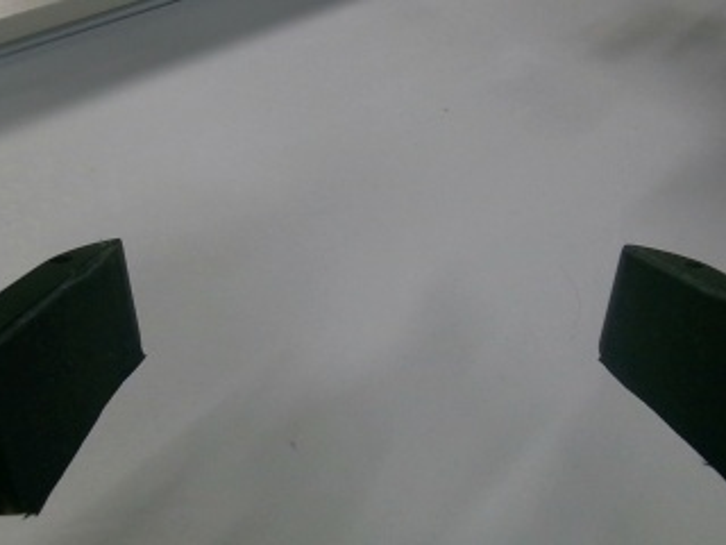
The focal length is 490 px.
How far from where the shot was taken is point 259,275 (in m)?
0.15

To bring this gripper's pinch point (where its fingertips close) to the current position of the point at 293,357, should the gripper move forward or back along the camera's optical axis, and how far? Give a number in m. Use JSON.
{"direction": "forward", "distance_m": 0.027}

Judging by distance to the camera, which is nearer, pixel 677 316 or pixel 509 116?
pixel 677 316

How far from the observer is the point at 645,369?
8.7 cm

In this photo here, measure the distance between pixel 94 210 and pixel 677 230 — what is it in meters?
0.21

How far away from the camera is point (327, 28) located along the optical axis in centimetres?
23.8

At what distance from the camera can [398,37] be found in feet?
0.79

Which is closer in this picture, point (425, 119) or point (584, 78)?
point (425, 119)

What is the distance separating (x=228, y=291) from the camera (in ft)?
0.49

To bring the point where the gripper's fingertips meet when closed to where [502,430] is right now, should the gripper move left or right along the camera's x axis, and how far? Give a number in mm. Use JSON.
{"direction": "right", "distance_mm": 34}

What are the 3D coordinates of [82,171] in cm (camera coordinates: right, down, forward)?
(-9.8, -3.5, 16.7)

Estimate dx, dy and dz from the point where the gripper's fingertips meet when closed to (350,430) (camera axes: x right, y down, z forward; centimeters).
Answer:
(-0.7, 4.0, 1.8)

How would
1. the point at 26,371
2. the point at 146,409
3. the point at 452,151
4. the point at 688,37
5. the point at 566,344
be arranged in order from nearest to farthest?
1. the point at 26,371
2. the point at 146,409
3. the point at 566,344
4. the point at 452,151
5. the point at 688,37

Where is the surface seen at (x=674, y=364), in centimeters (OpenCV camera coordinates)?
(5.0, 1.5, 8.1)

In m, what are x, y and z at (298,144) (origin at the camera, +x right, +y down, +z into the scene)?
(-0.025, -0.050, 0.190)

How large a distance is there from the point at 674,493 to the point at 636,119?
0.17m

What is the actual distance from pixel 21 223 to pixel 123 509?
9.8 cm

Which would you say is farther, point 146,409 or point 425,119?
point 425,119

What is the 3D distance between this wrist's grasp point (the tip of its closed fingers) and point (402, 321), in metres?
0.04

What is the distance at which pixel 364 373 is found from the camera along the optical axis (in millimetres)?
140

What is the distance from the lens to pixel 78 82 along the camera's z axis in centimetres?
19.2

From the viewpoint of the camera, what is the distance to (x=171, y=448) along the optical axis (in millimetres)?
120

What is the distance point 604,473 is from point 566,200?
0.10 meters

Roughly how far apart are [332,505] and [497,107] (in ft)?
0.58

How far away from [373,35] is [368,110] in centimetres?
5.8

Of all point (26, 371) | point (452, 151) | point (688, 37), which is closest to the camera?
point (26, 371)

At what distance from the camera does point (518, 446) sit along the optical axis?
13.4 cm
